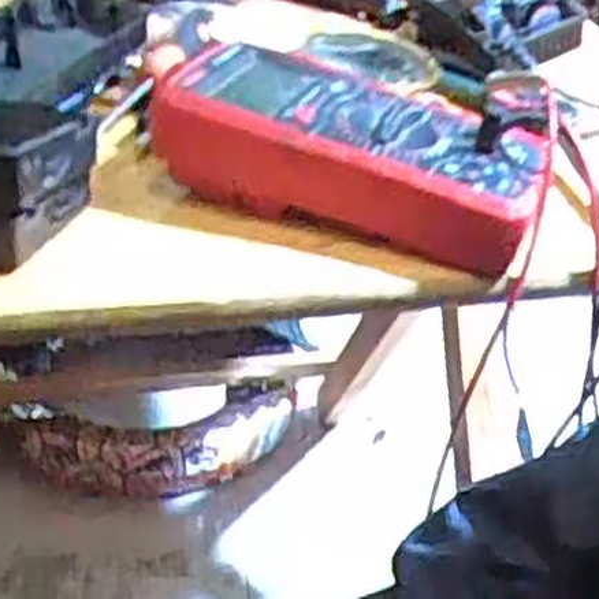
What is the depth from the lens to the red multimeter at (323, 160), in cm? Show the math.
Edges: (151, 97), (534, 205)
Real size across the line of sight ≈ 19.5 cm
Size in the image = √((534 - 151)² + (205 - 97)²) = 398 px
Focal length ≈ 1040 px
Depth = focal length × real size / size in the image = 1040 × 19.5 / 398 = 51.0 cm
